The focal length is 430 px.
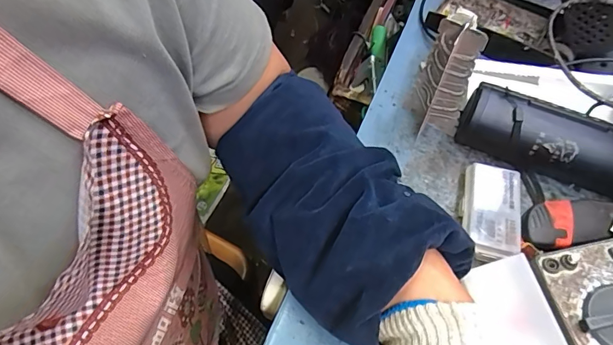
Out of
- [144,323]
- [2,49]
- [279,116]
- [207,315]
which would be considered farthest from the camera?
[207,315]

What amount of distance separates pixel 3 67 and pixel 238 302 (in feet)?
1.439

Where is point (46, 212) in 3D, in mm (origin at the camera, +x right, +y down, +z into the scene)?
(-135, 21, 226)

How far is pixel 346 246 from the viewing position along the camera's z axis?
0.869 ft

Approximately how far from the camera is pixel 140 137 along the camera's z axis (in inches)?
10.22

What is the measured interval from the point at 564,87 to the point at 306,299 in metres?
0.322

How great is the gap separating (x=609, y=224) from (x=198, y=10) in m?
0.356

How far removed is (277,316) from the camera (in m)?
0.324

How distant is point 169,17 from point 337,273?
181 mm

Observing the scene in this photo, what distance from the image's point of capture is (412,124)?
16.83 inches

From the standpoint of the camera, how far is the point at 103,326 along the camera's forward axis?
281 mm

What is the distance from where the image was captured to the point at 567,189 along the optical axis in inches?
15.67

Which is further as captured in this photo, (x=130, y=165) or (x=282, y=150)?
(x=282, y=150)

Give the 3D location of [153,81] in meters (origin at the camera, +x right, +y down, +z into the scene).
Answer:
(-0.089, -0.053, 0.253)

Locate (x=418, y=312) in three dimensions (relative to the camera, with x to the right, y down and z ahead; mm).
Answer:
(64, 80, 248)

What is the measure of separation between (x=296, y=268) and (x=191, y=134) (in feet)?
0.404

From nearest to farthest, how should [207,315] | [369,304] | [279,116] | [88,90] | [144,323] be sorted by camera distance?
1. [88,90]
2. [369,304]
3. [144,323]
4. [279,116]
5. [207,315]

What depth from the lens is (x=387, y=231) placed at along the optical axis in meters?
0.262

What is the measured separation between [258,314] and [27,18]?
0.453 meters

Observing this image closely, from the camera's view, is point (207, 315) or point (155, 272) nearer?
point (155, 272)

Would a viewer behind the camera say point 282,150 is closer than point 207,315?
Yes

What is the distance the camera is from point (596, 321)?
283 mm

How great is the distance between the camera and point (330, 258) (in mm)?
272
